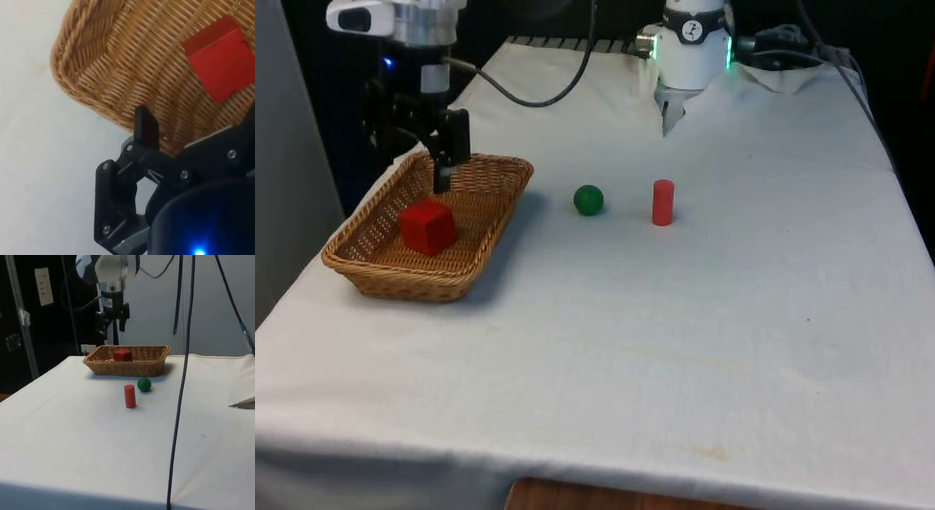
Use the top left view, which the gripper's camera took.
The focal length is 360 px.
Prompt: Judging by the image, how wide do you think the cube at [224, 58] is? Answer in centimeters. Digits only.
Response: 4.8

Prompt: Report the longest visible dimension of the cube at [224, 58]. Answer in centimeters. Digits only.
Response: 6.7

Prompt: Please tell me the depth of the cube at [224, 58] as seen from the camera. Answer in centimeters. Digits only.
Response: 30.4

